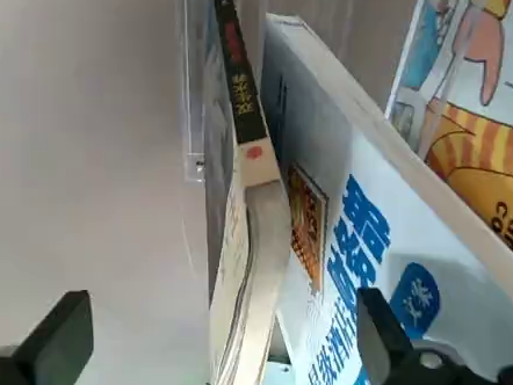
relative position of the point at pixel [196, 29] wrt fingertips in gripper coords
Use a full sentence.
0.034 m left, 0.111 m up and 0.193 m forward to get there.

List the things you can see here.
Books, clear plastic, gripper fingers, a pale surface

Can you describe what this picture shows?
A gripper with dark fingers is close to some books standing at an angle beside clear plastic, with a pale surface on the left.

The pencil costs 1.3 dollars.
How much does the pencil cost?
1.3 dollars

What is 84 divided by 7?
It's 12

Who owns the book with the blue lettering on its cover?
I can't tell from the photo who owns it.

